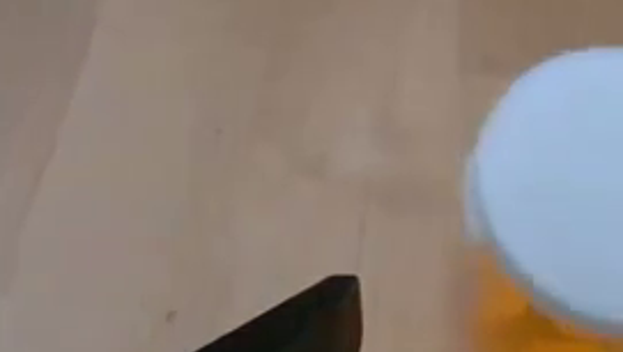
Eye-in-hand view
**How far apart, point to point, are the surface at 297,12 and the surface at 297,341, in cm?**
13.4 cm

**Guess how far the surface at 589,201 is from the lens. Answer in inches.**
3.9 in

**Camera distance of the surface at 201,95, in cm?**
19.2 cm

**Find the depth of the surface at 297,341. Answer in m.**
0.083 m

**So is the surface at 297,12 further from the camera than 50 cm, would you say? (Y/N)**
N

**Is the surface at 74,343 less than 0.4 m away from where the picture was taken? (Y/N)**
Y

